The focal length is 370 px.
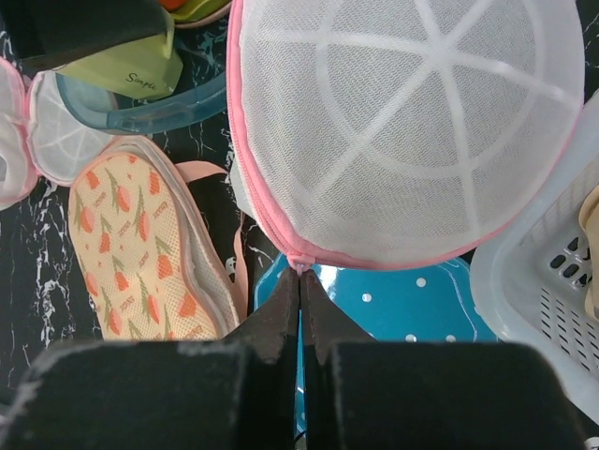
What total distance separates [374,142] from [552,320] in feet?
0.517

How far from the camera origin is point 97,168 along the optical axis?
397 millimetres

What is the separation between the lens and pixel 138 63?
336mm

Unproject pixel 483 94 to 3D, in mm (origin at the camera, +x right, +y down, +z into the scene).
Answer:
(66, -49, 132)

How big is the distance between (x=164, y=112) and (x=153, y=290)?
0.169 m

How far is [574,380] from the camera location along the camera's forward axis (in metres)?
0.165

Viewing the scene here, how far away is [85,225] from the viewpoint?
412mm

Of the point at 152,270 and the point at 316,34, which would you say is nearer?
the point at 316,34

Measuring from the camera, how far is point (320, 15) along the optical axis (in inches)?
5.24

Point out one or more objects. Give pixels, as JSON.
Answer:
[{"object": "round white mesh laundry bag", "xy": [402, 123]}]

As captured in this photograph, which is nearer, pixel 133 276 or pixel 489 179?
pixel 489 179

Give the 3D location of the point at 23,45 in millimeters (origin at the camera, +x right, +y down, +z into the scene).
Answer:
(-143, -94, 186)

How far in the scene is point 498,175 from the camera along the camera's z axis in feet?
0.461

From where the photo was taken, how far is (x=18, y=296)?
512 millimetres

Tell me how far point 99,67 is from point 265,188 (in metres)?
0.270

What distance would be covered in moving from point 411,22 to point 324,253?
8.9cm

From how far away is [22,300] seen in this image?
1.666 ft

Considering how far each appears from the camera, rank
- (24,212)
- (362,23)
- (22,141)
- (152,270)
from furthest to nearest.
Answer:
1. (24,212)
2. (22,141)
3. (152,270)
4. (362,23)
